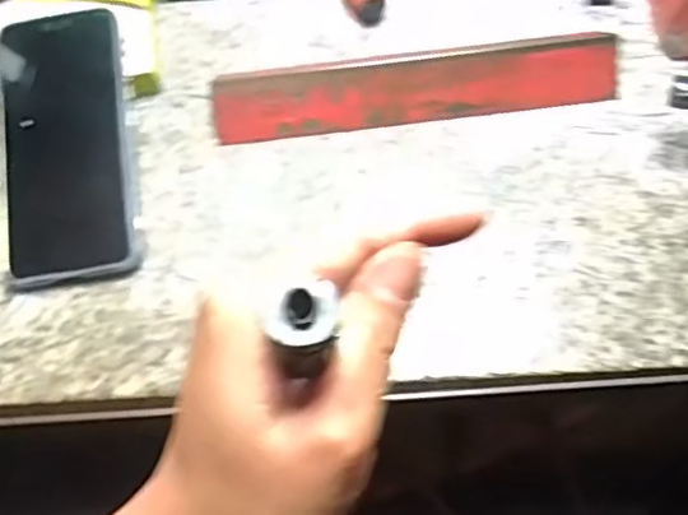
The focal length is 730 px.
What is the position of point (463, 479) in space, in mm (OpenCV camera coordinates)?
(156, 290, 958)

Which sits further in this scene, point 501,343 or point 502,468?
point 502,468

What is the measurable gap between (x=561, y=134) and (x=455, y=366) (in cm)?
14.8

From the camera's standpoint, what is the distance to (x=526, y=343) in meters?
0.365

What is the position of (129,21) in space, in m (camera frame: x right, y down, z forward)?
(-0.127, -0.140, 0.433)

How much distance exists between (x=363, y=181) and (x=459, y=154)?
0.056m

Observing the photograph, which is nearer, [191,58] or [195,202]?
[195,202]

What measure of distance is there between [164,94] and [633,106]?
0.274 meters

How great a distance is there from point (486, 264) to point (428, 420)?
0.622 m

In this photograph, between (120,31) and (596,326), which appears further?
(120,31)

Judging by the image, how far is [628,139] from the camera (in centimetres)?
40.5

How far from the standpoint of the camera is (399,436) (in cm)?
96.3

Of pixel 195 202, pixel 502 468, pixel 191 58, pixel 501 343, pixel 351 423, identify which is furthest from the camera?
pixel 502 468

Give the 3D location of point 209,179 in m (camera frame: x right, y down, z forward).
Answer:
(-0.076, -0.044, 0.414)

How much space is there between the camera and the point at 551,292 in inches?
14.73

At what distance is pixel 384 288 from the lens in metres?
0.200

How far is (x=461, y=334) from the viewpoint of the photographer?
1.210 feet

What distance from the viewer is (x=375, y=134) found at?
0.421 m

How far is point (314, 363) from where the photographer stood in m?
0.189

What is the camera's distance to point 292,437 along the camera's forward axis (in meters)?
0.184

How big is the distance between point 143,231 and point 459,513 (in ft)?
2.314

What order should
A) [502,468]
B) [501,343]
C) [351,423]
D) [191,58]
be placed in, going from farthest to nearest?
1. [502,468]
2. [191,58]
3. [501,343]
4. [351,423]

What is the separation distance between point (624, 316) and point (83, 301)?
0.280 metres
